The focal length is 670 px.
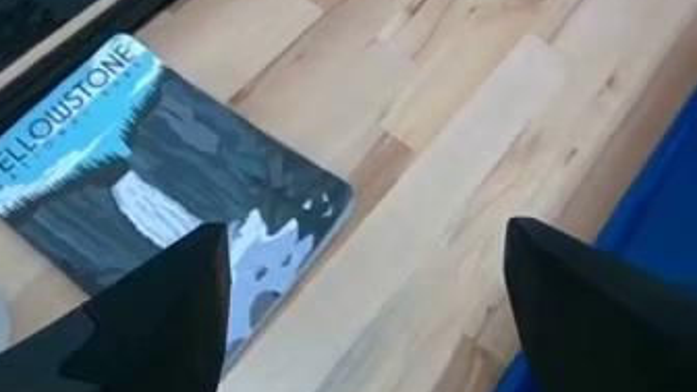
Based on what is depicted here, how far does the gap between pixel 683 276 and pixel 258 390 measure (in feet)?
0.927

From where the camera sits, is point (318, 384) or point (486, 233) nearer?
point (318, 384)

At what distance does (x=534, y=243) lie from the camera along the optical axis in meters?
0.098

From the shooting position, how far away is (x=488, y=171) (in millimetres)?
475

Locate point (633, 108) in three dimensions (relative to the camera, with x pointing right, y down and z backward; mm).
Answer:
(212, -66, -511)

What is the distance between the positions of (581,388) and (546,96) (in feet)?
1.471

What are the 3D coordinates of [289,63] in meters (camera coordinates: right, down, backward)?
(-0.045, -0.100, -0.495)

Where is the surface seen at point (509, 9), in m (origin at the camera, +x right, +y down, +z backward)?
(0.129, -0.152, -0.542)

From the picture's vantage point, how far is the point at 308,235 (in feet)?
1.410

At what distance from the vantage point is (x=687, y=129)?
1.620 feet

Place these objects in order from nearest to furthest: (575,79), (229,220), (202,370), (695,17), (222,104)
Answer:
1. (202,370)
2. (229,220)
3. (222,104)
4. (575,79)
5. (695,17)

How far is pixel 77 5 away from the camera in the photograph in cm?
84.6

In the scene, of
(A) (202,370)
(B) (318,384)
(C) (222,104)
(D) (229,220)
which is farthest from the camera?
(C) (222,104)

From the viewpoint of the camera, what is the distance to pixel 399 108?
1.606 ft

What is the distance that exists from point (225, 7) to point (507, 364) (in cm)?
32.6

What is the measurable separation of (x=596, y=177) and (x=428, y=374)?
0.612 feet

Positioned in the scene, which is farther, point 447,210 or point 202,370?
point 447,210

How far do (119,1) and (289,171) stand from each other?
193 millimetres

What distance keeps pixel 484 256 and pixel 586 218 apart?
7.9 centimetres

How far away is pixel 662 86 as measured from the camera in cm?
52.3

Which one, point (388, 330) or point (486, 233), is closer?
point (388, 330)

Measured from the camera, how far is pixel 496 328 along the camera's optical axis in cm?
42.7

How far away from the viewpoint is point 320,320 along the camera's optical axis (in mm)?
418
